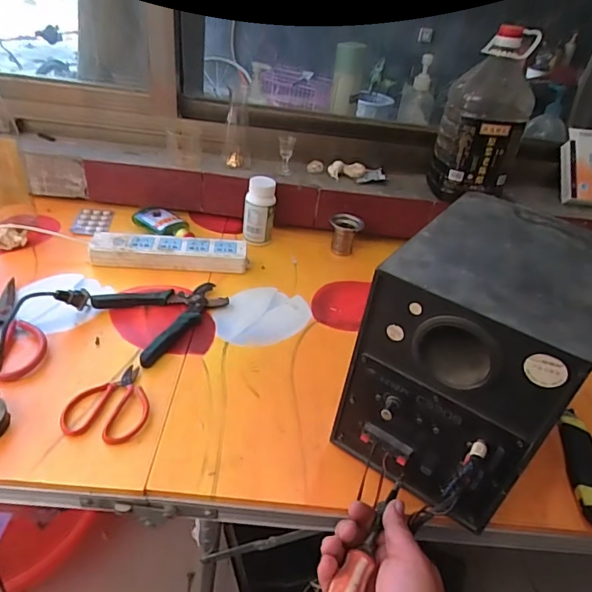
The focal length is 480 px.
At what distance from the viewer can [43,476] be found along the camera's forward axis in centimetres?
44.1

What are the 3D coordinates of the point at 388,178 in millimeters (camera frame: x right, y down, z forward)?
(168, -214, 868)

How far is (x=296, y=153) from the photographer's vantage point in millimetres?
881

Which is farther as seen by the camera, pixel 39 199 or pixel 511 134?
pixel 39 199

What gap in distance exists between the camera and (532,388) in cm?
34.8

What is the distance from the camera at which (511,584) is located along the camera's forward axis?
2.919 feet

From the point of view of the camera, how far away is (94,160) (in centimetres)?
81.6

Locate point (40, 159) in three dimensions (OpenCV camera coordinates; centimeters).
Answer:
(-43.4, -23.2, 80.9)

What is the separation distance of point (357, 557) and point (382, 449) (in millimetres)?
97

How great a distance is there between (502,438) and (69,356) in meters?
0.473

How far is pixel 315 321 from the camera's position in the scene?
668 mm

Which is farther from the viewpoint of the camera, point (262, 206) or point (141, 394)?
point (262, 206)

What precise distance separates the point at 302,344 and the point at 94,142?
55.4 centimetres

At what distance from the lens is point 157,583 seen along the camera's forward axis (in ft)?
2.730

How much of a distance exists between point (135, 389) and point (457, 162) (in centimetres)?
59.3

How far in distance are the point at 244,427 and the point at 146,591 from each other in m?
0.531

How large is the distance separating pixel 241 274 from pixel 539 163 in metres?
0.601

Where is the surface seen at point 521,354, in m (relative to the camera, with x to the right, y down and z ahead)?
(0.161, 0.042, 0.340)

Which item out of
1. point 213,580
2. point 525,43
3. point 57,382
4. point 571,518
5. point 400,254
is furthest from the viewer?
point 213,580

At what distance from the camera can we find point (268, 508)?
44.2 cm

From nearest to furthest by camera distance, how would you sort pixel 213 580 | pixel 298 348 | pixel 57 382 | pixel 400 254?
pixel 400 254, pixel 57 382, pixel 298 348, pixel 213 580

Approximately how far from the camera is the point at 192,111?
853mm

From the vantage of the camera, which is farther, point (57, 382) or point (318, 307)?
point (318, 307)
